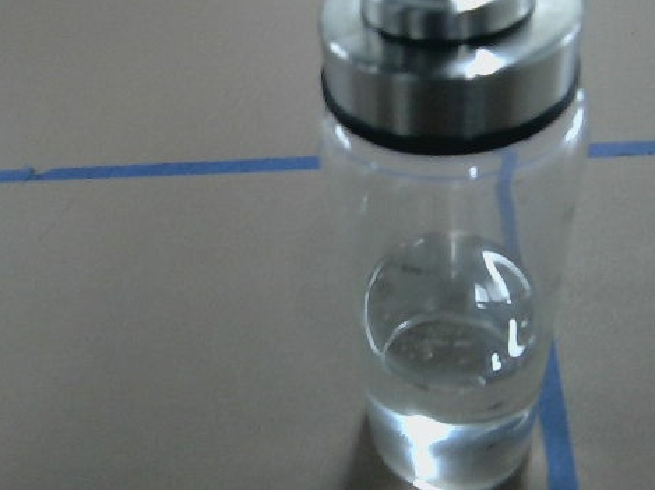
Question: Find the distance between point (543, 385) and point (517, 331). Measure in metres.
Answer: 0.076 metres

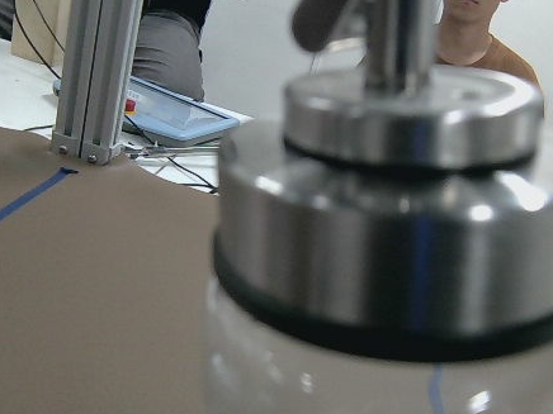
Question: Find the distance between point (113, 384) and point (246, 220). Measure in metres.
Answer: 0.144 metres

